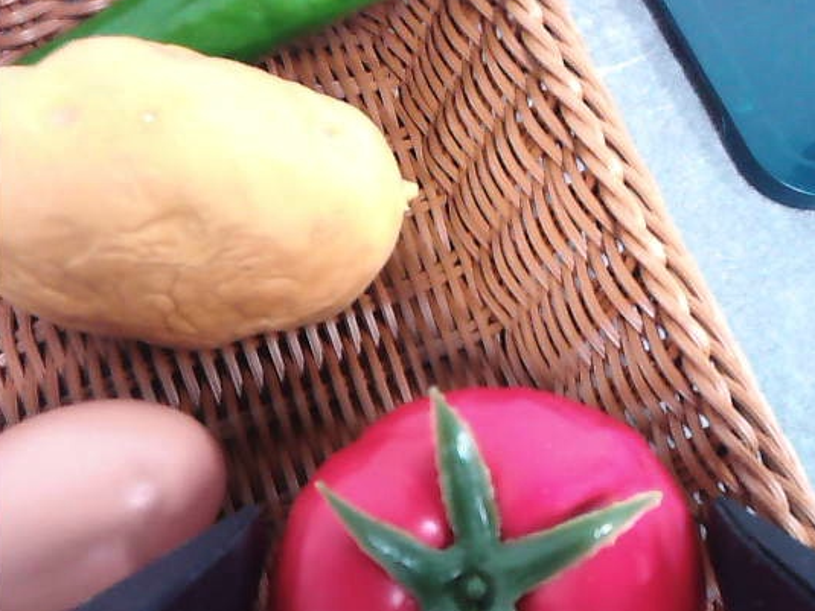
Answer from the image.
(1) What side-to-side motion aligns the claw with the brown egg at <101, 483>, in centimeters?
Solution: 7.8 centimeters left.
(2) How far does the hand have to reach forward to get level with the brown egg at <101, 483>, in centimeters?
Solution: 1.5 centimeters.
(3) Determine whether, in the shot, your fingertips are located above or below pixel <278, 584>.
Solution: Above.
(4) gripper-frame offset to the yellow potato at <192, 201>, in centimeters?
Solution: 5.9 centimeters left, then 5.1 centimeters up, then 3.2 centimeters forward.
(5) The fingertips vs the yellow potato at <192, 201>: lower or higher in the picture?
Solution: Lower.
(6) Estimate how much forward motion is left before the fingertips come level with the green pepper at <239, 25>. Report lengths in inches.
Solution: 3.3 inches.
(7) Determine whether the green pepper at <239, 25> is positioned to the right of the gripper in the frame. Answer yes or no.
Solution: No.
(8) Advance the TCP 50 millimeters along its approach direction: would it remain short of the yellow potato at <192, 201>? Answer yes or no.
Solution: No.
